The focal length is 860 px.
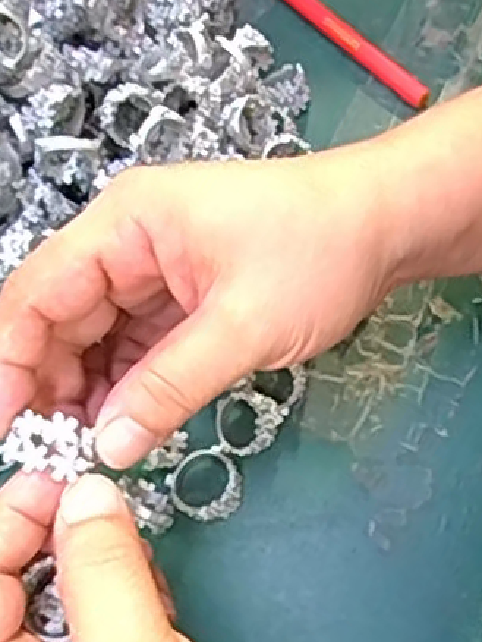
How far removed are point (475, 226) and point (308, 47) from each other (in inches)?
6.23

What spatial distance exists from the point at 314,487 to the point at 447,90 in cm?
17.7

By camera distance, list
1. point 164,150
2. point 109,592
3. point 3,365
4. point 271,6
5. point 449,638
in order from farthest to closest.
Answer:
point 271,6 > point 164,150 > point 449,638 > point 3,365 > point 109,592

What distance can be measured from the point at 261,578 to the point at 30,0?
228 mm

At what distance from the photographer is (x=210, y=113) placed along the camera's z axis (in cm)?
33.1

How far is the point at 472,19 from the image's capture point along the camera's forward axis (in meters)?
0.367

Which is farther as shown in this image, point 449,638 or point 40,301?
point 449,638

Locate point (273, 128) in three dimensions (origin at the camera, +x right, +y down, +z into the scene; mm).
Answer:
(13, -78, 346)

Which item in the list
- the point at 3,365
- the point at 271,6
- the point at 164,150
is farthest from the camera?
the point at 271,6

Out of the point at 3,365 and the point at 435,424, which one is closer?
the point at 3,365

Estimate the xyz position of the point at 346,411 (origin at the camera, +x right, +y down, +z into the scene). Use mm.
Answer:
(39, 33, 318)

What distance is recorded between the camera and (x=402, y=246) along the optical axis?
0.240 m

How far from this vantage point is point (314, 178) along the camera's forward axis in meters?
0.235

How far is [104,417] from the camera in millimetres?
234

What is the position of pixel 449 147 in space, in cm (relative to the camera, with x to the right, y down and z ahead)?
(6.0, -5.0, 24.2)

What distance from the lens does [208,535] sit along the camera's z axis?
0.307 m

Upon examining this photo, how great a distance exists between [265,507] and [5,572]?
0.362ft

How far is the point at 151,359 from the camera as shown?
23.3 centimetres

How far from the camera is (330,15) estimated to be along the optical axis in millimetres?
367

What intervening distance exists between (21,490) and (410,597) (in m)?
0.141

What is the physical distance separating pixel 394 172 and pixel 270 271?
0.156 feet

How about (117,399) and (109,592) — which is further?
(117,399)

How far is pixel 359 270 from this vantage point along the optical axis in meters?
0.231
